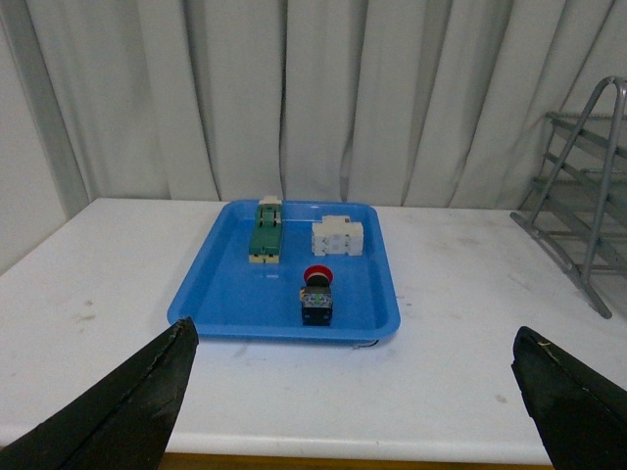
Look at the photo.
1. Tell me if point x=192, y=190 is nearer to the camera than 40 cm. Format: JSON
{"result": false}
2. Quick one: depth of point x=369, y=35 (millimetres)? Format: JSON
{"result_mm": 572}
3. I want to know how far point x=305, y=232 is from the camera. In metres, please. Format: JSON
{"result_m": 0.655}
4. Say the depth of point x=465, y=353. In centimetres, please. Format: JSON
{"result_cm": 43.7}
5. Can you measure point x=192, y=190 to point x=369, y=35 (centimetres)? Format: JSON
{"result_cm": 40.6}
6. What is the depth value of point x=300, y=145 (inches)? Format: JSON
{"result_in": 26.7}
